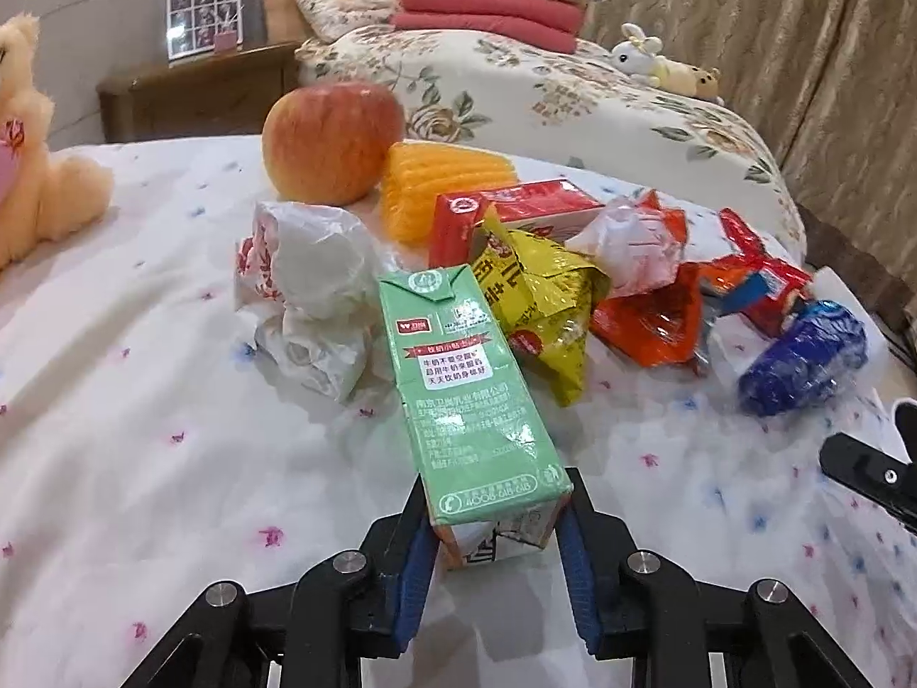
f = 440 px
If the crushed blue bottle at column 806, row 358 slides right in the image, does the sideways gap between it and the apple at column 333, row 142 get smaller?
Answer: no
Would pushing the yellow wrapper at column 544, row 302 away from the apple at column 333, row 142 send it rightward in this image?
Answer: yes
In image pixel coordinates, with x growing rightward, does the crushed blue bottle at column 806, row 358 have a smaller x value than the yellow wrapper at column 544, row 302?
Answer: no
